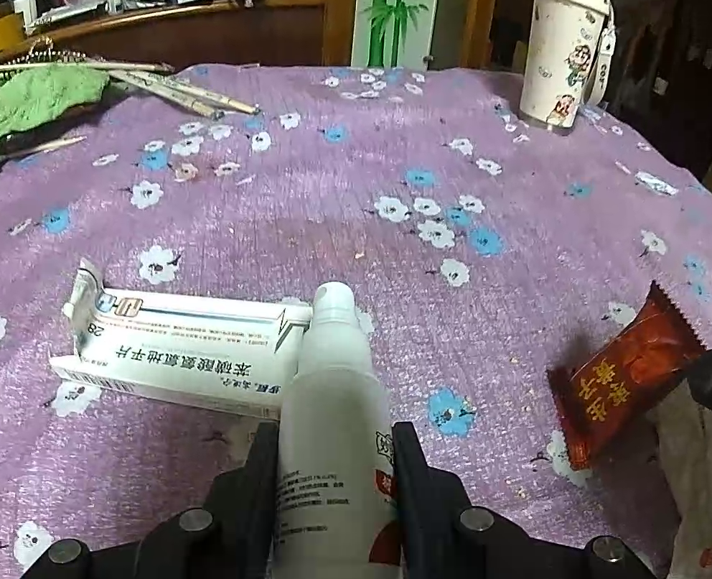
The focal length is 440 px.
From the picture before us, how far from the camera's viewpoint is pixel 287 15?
59.0 centimetres

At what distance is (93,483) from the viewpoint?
0.13m

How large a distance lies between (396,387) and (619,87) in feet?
10.36

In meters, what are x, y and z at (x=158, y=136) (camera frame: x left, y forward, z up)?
(0.167, 0.338, 0.135)

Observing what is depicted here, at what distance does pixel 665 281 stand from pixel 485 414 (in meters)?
0.19

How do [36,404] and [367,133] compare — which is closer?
[36,404]

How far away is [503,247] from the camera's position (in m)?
0.27

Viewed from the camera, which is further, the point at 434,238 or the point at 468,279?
the point at 434,238

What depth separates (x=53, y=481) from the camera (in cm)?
12.6

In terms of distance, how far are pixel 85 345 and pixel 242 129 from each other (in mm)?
251

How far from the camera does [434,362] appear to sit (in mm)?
193

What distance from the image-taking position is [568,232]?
0.943 feet

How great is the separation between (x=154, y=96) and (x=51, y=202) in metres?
0.19

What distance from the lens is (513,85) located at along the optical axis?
0.55 meters

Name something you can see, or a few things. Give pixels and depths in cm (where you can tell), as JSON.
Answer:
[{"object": "white medicine box", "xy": [182, 347], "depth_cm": 16.6}, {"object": "flowered purple tablecloth", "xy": [268, 218], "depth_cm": 25.9}, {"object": "small clear wrapper", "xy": [656, 183]}, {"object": "white lidded cup", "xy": [563, 52], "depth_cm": 38.9}, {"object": "red wrapper", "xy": [624, 379], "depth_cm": 15.6}, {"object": "white plastic bottle", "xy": [336, 455], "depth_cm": 9.4}]

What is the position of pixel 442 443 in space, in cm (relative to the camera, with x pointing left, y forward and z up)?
(-3.4, 16.4, -6.0)

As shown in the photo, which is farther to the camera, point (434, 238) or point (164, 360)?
point (434, 238)

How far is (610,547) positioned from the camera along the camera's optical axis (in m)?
0.06
